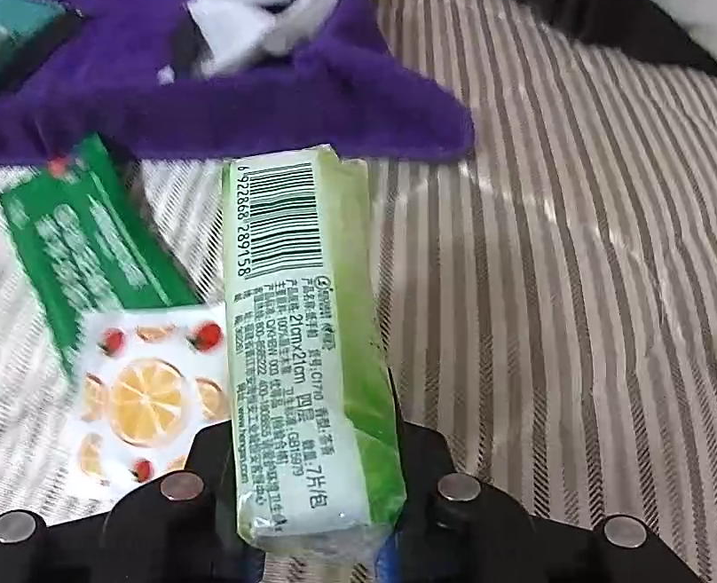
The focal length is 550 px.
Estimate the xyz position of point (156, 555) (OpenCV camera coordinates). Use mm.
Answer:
(-27, 36, 65)

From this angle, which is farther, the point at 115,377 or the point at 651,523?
the point at 115,377

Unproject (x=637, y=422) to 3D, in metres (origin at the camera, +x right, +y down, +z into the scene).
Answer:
(0.083, 0.040, 0.145)

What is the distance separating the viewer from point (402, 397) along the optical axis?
157 millimetres

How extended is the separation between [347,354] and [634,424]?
10.8 centimetres

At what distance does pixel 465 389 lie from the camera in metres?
0.157

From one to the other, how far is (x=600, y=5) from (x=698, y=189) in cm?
11.4

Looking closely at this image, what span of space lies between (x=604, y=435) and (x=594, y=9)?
0.214 meters

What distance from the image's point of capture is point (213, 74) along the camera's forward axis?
0.622ft

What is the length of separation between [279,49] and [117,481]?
0.557ft

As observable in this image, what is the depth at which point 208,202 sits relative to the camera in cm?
20.6

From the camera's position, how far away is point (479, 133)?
21.8cm

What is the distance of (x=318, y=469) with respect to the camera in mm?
76

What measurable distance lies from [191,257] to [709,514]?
19.3 cm

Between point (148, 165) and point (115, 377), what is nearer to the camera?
point (115, 377)

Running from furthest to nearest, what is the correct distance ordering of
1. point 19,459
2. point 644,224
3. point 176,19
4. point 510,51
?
point 176,19 → point 510,51 → point 644,224 → point 19,459

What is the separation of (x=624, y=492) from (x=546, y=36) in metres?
0.237

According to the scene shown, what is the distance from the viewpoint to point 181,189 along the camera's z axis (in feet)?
0.694

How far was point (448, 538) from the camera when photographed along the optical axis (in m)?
0.077

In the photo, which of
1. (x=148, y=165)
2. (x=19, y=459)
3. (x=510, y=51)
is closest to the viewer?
(x=19, y=459)

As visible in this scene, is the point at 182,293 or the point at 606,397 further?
the point at 182,293

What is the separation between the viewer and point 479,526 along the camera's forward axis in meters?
0.074

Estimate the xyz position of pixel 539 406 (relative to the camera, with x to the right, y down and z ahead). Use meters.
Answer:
(0.053, 0.034, 0.151)
